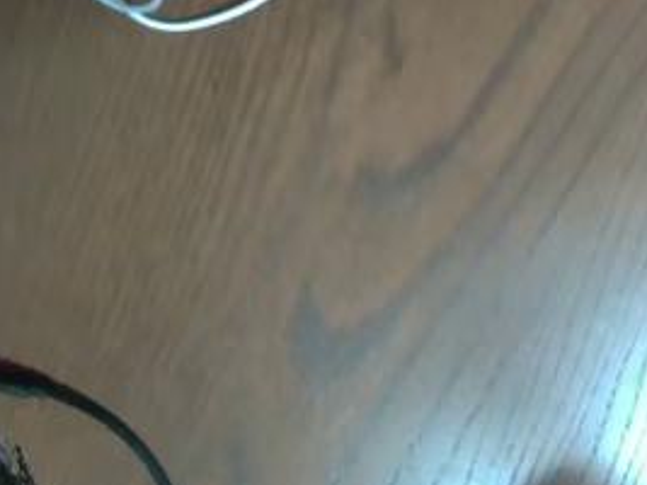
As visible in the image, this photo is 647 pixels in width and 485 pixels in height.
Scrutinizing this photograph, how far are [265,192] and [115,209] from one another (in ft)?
0.21

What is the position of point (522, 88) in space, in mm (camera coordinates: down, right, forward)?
(-64, 84, 322)

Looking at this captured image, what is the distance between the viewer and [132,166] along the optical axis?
1.126 ft

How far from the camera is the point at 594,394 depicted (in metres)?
0.33

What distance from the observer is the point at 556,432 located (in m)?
0.34

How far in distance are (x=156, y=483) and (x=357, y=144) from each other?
17.5 centimetres

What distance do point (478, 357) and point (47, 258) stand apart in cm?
19.1

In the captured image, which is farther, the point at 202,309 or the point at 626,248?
the point at 202,309

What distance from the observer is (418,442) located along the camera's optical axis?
343mm

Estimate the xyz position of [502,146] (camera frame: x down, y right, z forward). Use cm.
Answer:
(-4.0, 7.6, 32.5)

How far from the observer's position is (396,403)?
34.2 cm

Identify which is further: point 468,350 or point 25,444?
point 25,444

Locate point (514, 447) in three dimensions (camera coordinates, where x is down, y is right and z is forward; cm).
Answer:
(9.0, 8.4, 33.9)

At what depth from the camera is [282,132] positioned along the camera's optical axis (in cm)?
33.5

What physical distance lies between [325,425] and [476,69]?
166 mm

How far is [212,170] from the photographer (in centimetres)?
34.0

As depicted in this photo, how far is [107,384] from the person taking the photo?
1.165 feet

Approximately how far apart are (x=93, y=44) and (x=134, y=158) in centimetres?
5.0

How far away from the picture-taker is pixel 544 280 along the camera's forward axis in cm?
33.0

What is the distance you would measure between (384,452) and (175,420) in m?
0.09

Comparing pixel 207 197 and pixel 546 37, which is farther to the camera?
pixel 207 197
